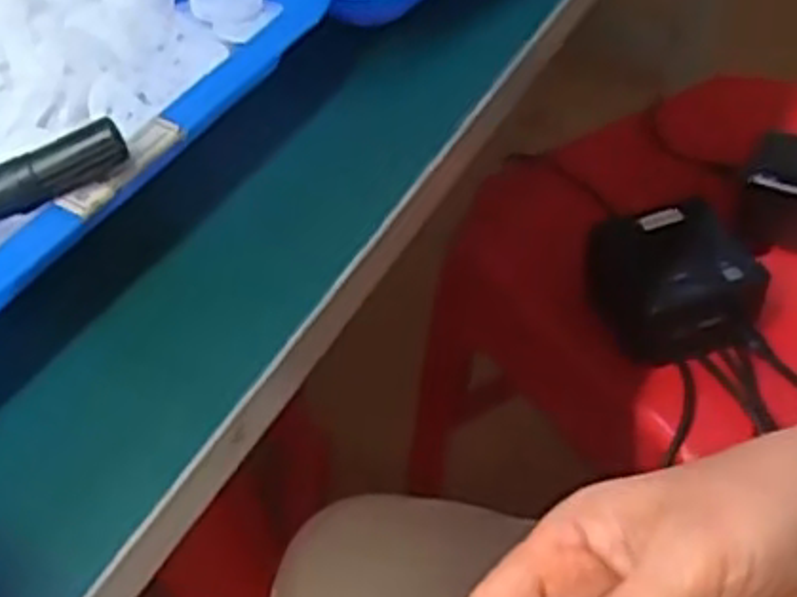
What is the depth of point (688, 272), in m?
0.616
